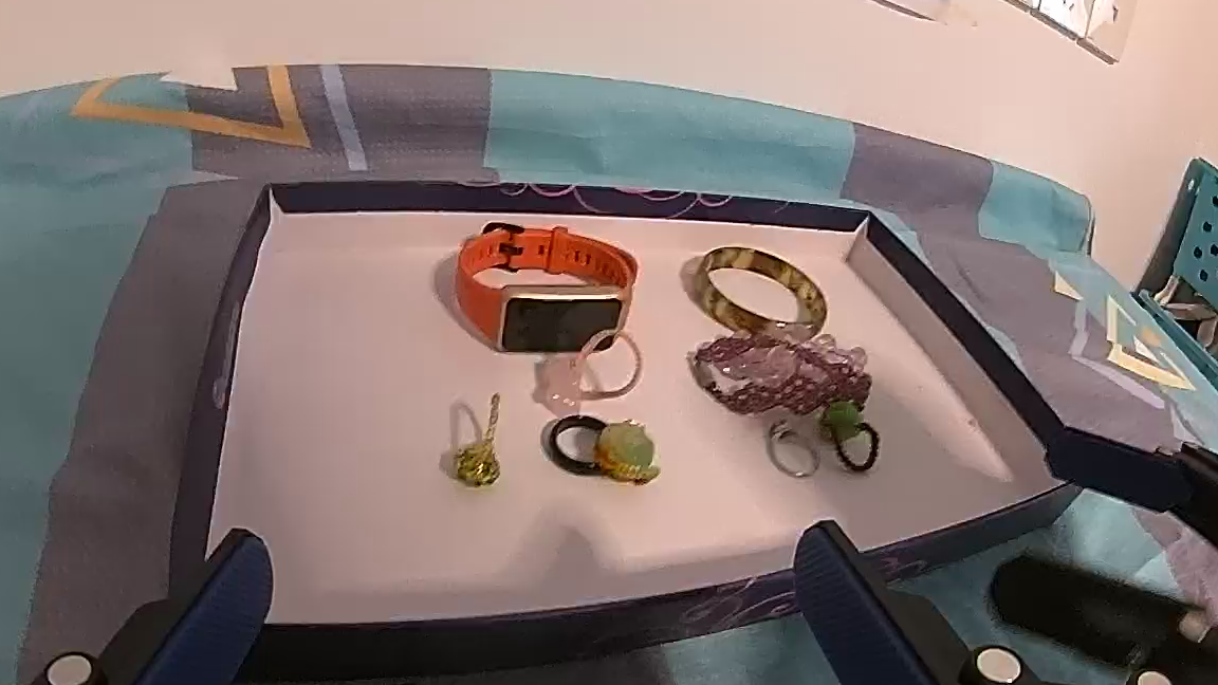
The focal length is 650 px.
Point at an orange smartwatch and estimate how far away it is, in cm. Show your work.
Position in the image: (516, 317)
Edge pixels: (456, 284), (630, 294)
Span in the image = √((630 − 456)² + (294 − 284)²) = 174 px
True span ≈ 6.0 cm
Depth = focal length × true span ÷ span in the image = 650 × 6.0 ÷ 174 = 22.4 cm
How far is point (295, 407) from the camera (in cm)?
19.2
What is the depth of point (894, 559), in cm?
15.1
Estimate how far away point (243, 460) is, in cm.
17.4
